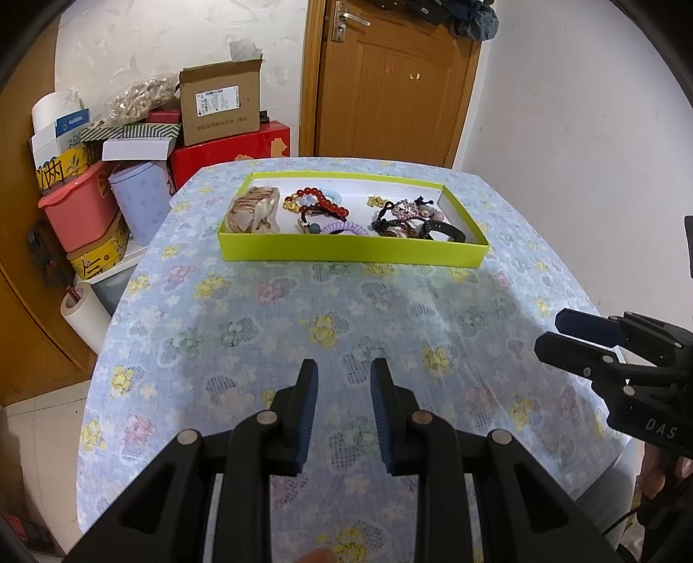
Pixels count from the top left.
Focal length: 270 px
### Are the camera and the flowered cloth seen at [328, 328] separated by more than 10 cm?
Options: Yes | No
Yes

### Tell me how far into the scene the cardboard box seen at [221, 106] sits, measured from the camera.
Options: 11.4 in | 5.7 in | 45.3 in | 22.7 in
22.7 in

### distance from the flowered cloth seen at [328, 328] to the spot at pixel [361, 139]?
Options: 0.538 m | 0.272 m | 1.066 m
1.066 m

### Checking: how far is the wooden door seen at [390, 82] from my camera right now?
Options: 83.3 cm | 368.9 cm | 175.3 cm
83.3 cm

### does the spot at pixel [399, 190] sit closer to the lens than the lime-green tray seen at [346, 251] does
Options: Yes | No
No

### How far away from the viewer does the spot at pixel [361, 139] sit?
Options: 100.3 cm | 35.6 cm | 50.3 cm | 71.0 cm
100.3 cm

